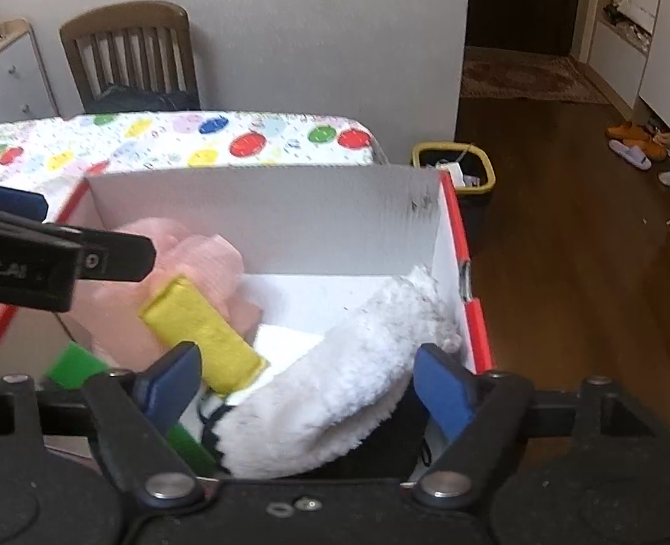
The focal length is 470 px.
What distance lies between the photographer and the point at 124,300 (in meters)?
0.28

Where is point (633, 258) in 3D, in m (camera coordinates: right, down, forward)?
(1.045, -0.033, 1.396)

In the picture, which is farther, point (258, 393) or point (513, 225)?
point (513, 225)

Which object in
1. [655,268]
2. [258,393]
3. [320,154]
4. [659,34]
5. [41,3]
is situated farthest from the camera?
[659,34]

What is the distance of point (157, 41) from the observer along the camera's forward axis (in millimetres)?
1109

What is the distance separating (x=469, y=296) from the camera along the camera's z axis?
0.813ft

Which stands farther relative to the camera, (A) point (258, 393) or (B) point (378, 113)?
(B) point (378, 113)

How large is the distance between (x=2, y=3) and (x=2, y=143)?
0.89 metres

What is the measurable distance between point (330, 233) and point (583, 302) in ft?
3.94

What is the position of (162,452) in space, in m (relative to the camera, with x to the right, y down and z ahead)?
(-0.026, 0.028, 0.065)

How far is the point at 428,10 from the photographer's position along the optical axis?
42.50 inches

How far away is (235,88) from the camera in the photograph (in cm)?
126.6

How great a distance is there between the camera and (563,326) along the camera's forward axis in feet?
4.02

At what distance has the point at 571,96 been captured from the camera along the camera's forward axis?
222.3 cm

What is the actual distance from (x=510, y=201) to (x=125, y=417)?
66.98 inches

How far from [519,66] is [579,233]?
1456 millimetres

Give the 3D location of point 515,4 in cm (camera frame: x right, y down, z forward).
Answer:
(111.3, -158.8, 232.9)

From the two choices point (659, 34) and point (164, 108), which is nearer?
point (164, 108)

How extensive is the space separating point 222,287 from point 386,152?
1.19 metres

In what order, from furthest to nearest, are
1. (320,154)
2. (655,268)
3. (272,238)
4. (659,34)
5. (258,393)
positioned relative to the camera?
(659,34)
(655,268)
(320,154)
(272,238)
(258,393)

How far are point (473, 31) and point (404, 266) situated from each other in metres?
2.67

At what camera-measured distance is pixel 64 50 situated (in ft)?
3.60

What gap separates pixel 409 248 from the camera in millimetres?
364
